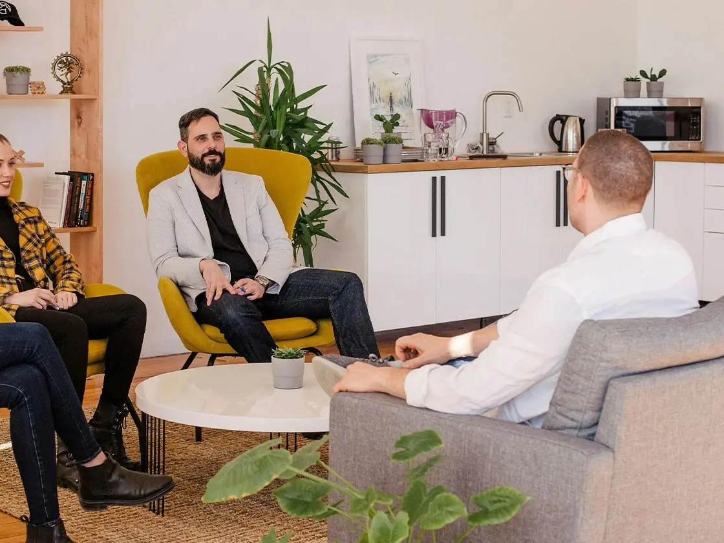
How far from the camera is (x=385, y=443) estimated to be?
2282 millimetres

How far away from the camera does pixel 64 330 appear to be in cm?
351

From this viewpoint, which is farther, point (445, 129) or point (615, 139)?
point (445, 129)

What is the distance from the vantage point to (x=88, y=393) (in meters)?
4.80

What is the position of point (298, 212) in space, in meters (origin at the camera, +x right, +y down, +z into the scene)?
(-0.26, -0.24, 4.81)

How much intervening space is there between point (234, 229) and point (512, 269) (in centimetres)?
218

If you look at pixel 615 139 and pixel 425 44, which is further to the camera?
pixel 425 44

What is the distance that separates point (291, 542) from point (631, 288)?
4.16 ft

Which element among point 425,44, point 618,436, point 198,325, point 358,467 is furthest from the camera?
point 425,44

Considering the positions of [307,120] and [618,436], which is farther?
[307,120]

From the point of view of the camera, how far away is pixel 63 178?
4911 millimetres

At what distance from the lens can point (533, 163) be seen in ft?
20.3

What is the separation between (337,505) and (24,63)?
3.47 m

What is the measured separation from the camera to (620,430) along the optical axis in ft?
6.53

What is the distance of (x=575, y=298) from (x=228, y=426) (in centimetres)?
108

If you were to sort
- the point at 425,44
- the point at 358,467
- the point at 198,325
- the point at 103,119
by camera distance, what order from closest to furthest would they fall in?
the point at 358,467
the point at 198,325
the point at 103,119
the point at 425,44

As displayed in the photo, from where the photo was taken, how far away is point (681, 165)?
6651 millimetres

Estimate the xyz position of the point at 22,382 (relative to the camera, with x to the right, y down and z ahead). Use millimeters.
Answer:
(-834, 272, 2845)

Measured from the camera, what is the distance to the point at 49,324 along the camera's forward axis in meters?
3.52

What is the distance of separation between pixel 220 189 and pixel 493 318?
8.70 ft

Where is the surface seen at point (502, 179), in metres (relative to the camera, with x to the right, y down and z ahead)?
(0.72, -0.47, 6.07)

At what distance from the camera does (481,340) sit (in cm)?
276

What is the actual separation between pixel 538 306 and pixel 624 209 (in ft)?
0.99
